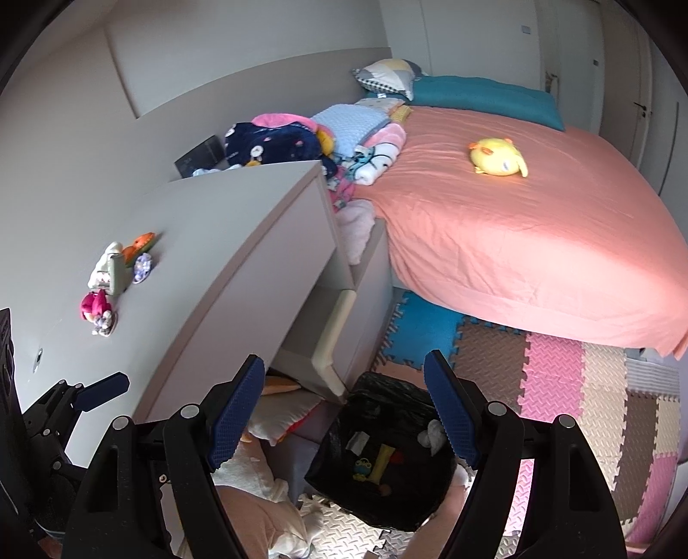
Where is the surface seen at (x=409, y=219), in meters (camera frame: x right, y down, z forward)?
(0.188, -0.203, 0.730)

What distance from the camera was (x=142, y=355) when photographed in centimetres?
20.4

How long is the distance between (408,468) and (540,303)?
666 mm

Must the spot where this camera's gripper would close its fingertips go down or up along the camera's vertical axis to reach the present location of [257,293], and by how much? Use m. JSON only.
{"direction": "up", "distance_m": 0.032}

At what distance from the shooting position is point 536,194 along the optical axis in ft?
2.123

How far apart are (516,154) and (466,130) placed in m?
0.491

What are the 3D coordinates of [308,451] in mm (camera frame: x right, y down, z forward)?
(-118, 546, 760)

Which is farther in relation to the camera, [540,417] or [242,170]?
[540,417]

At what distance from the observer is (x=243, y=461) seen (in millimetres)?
596

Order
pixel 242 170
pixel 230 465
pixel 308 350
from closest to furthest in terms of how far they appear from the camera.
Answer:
pixel 242 170 < pixel 308 350 < pixel 230 465

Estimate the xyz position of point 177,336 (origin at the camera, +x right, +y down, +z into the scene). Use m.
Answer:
(-0.158, 0.045, 0.212)

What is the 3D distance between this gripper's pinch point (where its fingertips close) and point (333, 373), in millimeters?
475

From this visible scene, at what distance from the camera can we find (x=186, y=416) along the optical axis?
0.066 meters

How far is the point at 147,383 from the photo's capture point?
0.182 metres

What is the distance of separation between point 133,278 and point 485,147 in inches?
39.87

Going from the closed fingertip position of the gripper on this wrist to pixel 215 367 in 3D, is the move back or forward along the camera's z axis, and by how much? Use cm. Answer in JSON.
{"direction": "forward", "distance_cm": 13.5}

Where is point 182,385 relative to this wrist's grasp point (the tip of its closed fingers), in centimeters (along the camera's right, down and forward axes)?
(-16.7, 6.2, 9.1)

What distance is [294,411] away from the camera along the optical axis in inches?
29.82

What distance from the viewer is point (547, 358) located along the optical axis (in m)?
0.749

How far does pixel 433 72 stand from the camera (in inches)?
72.19

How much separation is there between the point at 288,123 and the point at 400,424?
954mm

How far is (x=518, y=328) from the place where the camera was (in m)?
0.858

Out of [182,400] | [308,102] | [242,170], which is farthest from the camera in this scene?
[308,102]

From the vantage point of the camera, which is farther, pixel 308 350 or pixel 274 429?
pixel 274 429

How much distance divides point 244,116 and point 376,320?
84.8 centimetres

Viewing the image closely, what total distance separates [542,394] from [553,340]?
231 mm

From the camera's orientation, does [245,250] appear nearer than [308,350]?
Yes
